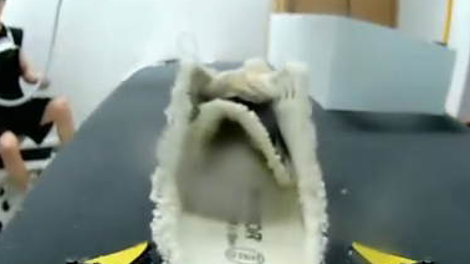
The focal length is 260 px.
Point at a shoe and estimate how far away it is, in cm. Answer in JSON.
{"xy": [243, 212], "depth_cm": 13.9}
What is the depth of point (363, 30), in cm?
32.9
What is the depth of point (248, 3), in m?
1.33
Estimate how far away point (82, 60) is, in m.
1.36
